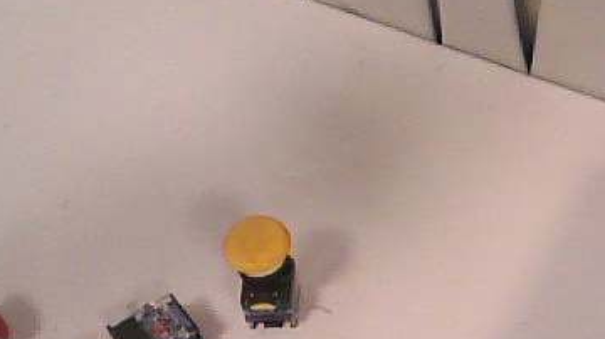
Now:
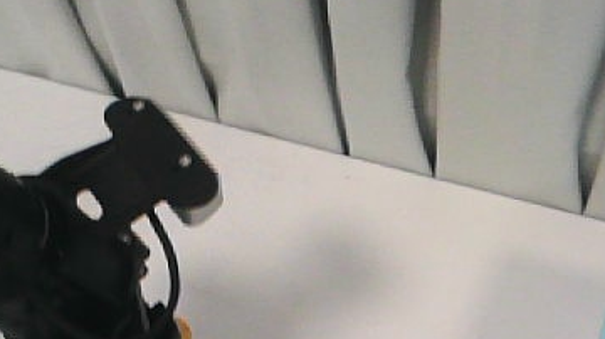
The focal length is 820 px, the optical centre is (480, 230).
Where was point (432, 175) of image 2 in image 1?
[527, 72]
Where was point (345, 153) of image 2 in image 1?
[437, 42]
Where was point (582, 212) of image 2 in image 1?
out of view
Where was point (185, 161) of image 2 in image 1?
moved
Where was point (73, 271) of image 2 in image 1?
moved
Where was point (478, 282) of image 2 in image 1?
[566, 194]
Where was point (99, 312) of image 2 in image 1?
moved
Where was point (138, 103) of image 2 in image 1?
moved
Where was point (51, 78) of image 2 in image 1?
out of view
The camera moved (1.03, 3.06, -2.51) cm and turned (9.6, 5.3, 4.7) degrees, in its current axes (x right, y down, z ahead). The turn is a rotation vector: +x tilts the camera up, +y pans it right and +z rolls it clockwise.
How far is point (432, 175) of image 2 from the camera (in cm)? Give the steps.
Match in image 1: (527, 72)
Lens distortion: small
Corrected for the turn = (527, 72) rotated by (-9.6, -5.3, -4.7) degrees = (444, 211)
Shift in y = 211 - 175 = 36 px
Pixels from centre = 211 - 230 = -19 px
Depth = (focal length × move down - pixels from centre × move ahead) / shift = (820 × 3.06 - (-19) × (-2.51)) / 36 = (2509.2 - 47.69) / 36 = 2461.51 / 36 = 68.4 cm
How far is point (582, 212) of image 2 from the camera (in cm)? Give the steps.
Match in image 1: out of view, so can't triangulate
Depth ≈ 66.3 cm
